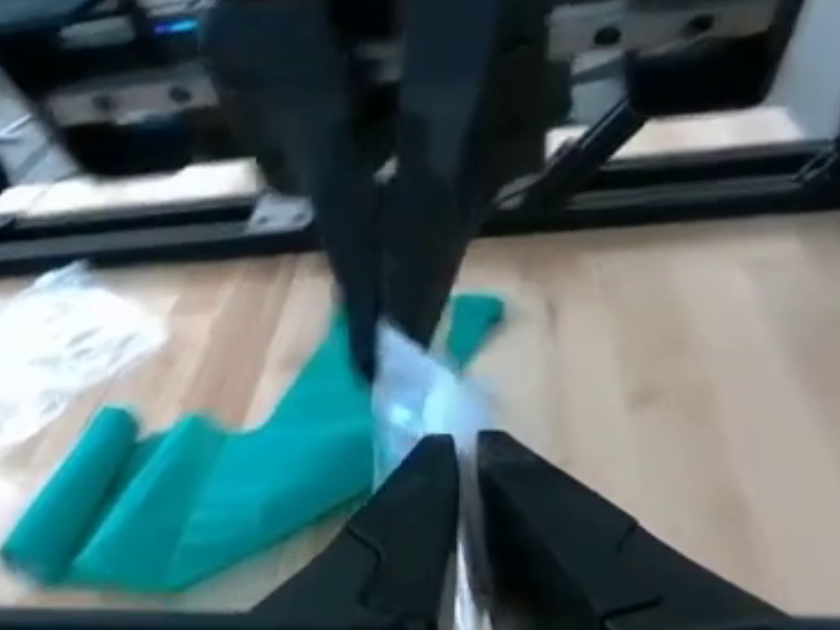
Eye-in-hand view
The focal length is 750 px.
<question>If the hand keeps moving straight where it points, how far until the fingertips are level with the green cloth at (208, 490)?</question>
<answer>Roughly 234 millimetres ahead of the tips.</answer>
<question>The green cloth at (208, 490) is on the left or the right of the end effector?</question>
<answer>For the green cloth at (208, 490), it's left.</answer>
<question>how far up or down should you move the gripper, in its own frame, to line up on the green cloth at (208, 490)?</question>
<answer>The gripper should go 148 millimetres down.</answer>
